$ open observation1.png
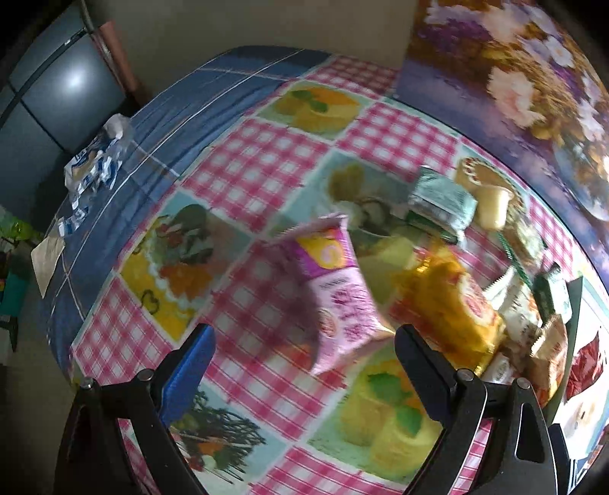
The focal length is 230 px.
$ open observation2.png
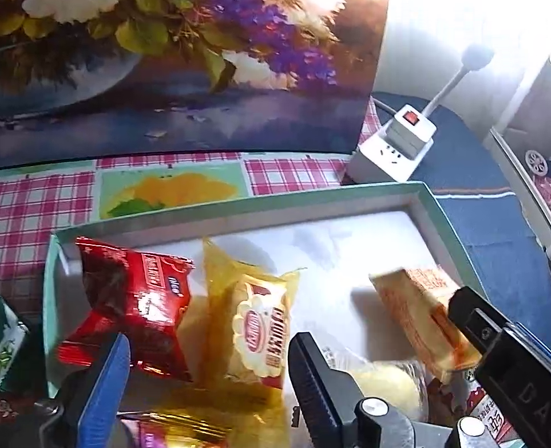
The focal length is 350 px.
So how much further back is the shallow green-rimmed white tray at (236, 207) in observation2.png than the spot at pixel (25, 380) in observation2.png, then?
7.9 cm.
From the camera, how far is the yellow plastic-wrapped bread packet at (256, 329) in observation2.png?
16.1 cm.
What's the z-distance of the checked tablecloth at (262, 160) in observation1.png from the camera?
22.5 cm.
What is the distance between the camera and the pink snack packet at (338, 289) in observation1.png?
14.0 cm.
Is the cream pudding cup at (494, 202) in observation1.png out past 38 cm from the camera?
Nope.
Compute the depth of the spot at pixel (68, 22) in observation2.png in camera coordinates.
18.5 cm.
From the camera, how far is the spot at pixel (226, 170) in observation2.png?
28.1 cm.
